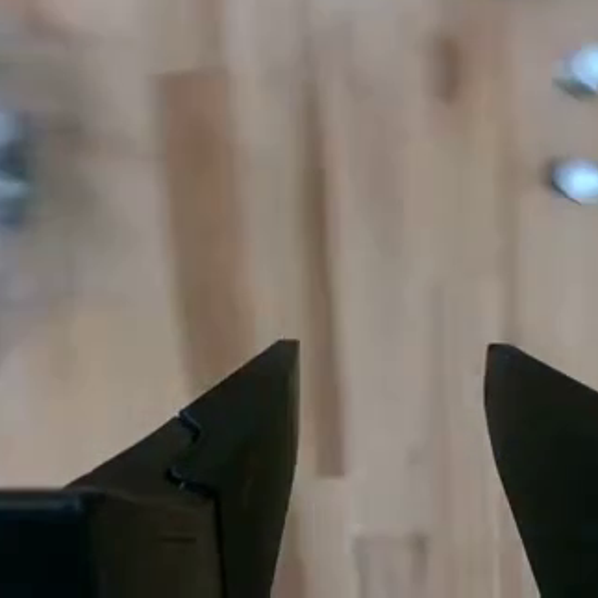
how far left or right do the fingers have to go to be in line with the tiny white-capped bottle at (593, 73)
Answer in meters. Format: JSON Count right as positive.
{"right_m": 0.100}
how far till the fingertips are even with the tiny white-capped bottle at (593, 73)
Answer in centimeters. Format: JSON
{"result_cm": 18.8}
